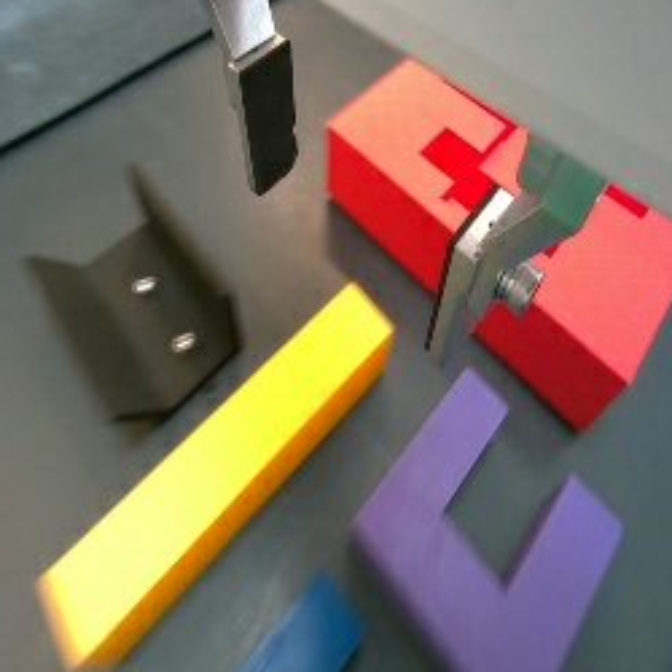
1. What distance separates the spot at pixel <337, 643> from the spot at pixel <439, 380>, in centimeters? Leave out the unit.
14.2
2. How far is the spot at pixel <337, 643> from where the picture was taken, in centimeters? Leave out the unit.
19.0
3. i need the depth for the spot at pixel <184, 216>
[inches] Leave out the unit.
13.3
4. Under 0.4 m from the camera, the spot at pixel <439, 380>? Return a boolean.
true
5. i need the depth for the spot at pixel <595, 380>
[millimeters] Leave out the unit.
238
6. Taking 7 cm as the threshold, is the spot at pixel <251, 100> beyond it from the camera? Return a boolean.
true
